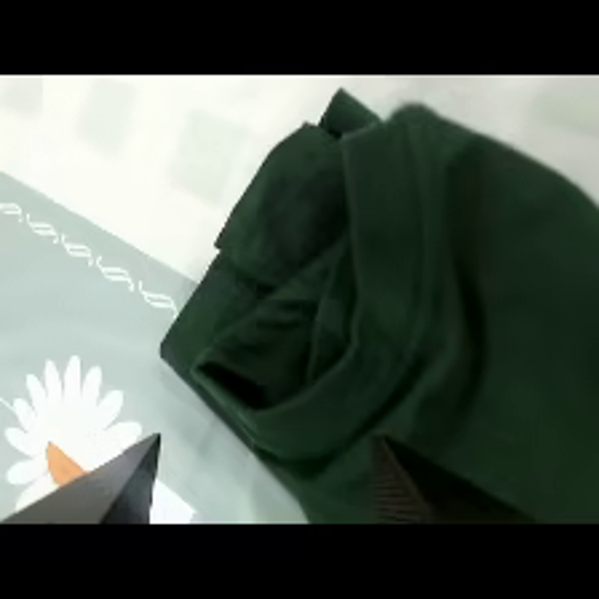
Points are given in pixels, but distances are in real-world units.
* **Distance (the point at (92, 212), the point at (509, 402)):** 25.5 cm
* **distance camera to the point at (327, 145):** 25.8 cm
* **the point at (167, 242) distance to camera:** 33.0 cm
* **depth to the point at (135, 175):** 34.4 cm
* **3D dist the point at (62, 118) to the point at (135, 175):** 7.6 cm
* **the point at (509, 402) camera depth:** 22.7 cm
